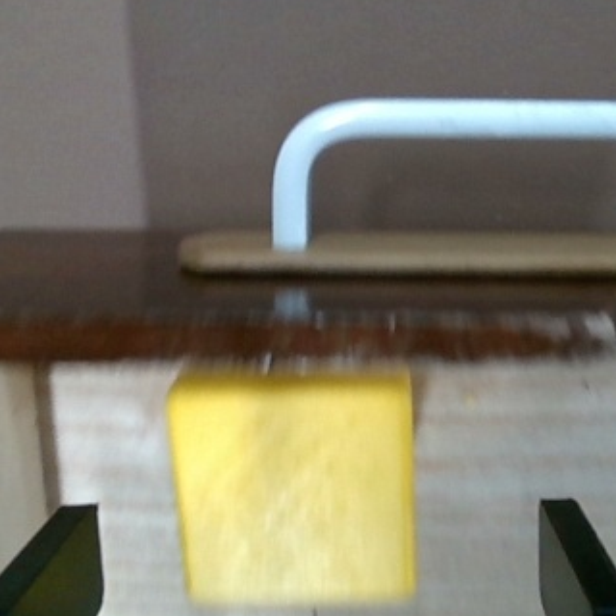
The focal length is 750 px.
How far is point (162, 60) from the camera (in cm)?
27.2
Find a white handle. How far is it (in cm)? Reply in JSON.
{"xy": [351, 120], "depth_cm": 14.5}
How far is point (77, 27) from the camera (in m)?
0.27
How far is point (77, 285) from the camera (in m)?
0.14
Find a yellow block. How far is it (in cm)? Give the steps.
Location: (291, 462)
Edges: (178, 487), (412, 487)
Span in the image = 412 - 178 = 234 px
True span: about 4.9 cm
Depth = focal length * true span / span in the image = 750 * 4.9 / 234 = 15.7 cm
